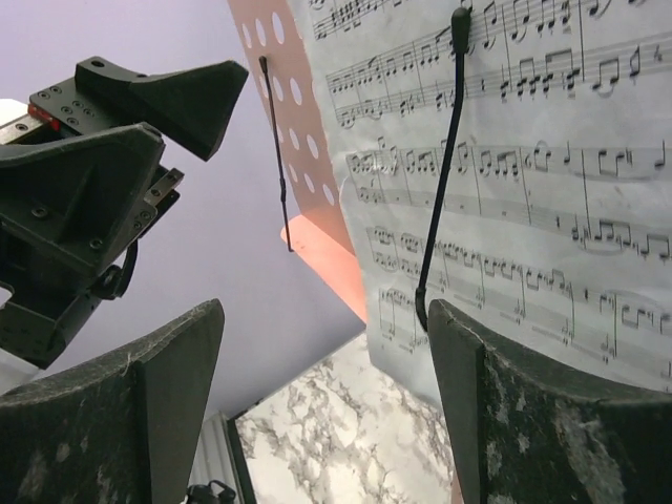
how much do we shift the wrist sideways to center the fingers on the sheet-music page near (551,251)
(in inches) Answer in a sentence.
Taken left-right from the claw, the sheet-music page near (551,251) is located 3.2 in to the right.
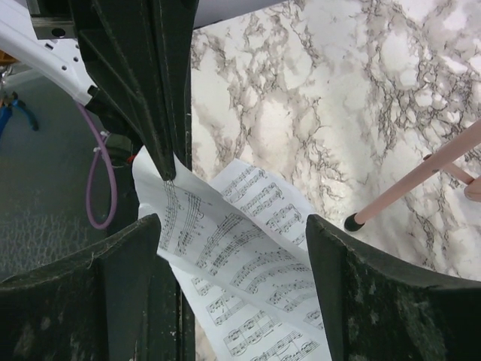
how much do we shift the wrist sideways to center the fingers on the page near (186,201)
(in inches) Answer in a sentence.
Taken left-right from the claw, the page near (186,201) is located 1.0 in to the left.
